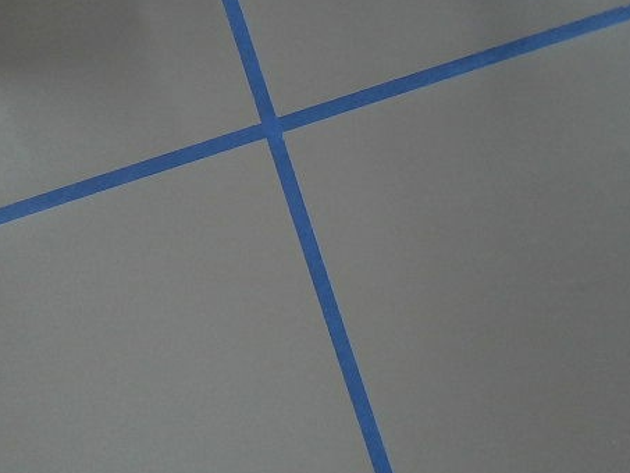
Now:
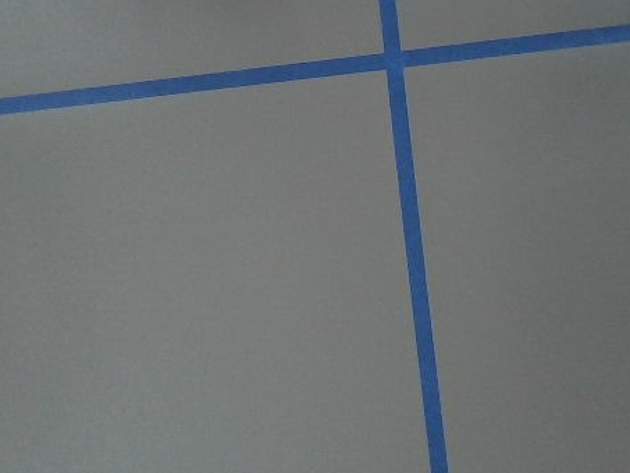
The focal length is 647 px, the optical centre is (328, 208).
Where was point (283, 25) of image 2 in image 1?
[161, 116]
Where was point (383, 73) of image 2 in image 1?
[264, 141]
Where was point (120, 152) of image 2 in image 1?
[28, 267]
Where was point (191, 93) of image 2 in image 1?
[86, 198]
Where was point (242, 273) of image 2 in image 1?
[168, 359]
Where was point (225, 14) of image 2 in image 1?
[106, 117]
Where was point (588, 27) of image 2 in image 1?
[444, 61]
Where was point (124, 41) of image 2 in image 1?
[14, 161]
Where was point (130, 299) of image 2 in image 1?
[63, 408]
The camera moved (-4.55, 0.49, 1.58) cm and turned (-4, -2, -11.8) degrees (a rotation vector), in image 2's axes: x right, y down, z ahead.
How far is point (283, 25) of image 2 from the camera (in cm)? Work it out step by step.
Match in image 1: (161, 116)
Lens distortion: small
Without the rotation = (161, 116) rotated by (4, 2, 11.8) degrees = (210, 40)
Parallax in x = 210 - 283 = -73 px
Pixels from centre = 210 - 328 = -118 px
Depth = (focal length * move right - pixels from centre * move ahead) / parallax = (647 * (-4.55) - (-118) * 1.58) / (-73) = (-2943.85 - (-186.44)) / (-73) = -2757.41 / (-73) = 37.8 cm
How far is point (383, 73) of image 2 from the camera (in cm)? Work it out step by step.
Match in image 1: (264, 141)
Lens distortion: small
Without the rotation = (264, 141) rotated by (4, 2, 11.8) degrees = (306, 86)
Parallax in x = 306 - 383 = -77 px
Pixels from centre = 306 - 328 = -22 px
Depth = (focal length * move right - pixels from centre * move ahead) / parallax = (647 * (-4.55) - (-22) * 1.58) / (-77) = (-2943.85 - (-34.76)) / (-77) = -2909.09 / (-77) = 37.8 cm
